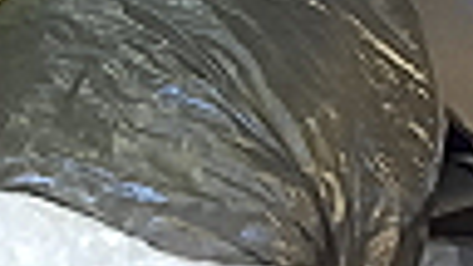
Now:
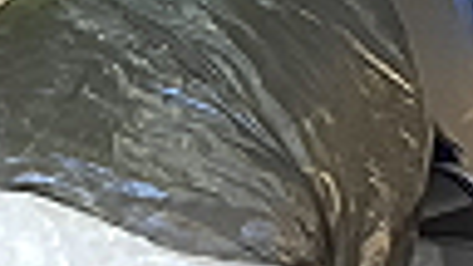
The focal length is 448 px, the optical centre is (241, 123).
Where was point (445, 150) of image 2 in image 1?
[465, 140]
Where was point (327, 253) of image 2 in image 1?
on the gripper
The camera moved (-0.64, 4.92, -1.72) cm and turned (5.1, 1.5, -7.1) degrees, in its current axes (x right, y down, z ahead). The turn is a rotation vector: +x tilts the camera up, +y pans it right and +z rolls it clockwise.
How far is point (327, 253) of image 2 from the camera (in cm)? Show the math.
Same point in image 1: it moves with the camera, so can't triangulate
Depth by eye: about 13.6 cm
